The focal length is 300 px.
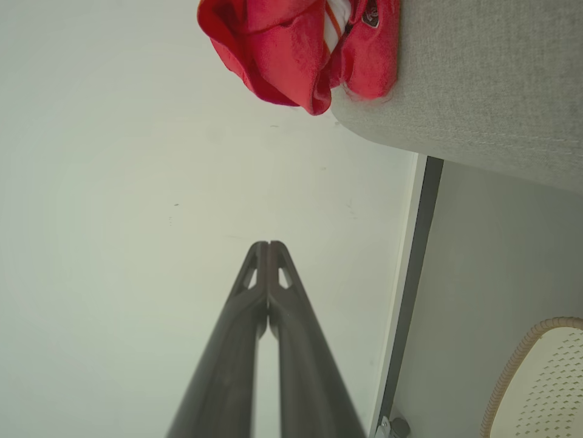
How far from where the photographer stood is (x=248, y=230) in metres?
0.664

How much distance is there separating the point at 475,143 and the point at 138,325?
2.572ft

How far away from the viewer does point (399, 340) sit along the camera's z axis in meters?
0.847

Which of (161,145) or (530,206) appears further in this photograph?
(161,145)

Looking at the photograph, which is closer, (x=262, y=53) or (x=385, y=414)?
(x=262, y=53)

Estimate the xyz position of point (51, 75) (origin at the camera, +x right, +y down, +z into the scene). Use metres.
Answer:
(-0.414, -0.249, 0.500)

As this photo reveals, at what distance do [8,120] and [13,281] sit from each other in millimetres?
354

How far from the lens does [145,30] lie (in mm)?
504

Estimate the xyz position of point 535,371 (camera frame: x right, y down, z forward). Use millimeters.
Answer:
(316, 196, 364)

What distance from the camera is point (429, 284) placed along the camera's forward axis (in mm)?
739

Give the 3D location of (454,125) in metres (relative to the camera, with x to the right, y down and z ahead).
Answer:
(0.111, -0.064, 0.209)

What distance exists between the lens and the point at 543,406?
0.398 m

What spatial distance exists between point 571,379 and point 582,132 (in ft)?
1.416

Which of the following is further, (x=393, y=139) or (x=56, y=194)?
(x=56, y=194)

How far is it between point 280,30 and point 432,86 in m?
0.109

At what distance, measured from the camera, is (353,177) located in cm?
65.8

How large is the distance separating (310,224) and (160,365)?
56.4 centimetres

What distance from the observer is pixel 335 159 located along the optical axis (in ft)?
2.088

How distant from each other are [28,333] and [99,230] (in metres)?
0.358

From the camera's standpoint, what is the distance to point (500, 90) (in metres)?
0.158

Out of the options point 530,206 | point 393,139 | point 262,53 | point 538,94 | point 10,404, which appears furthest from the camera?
point 10,404

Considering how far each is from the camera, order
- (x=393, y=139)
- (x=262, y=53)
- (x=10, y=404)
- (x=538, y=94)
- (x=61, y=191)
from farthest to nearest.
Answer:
(x=10, y=404)
(x=61, y=191)
(x=393, y=139)
(x=262, y=53)
(x=538, y=94)

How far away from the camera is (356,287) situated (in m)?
0.768
